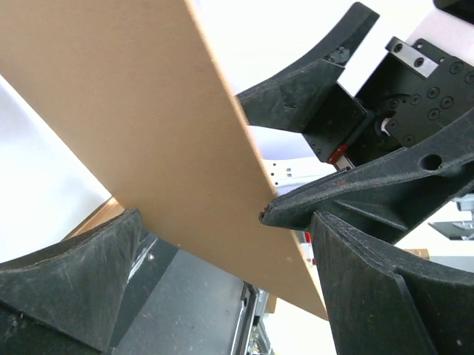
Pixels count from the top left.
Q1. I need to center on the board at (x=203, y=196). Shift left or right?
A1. left

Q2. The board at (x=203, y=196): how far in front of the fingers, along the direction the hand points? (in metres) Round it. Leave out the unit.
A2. 0.03

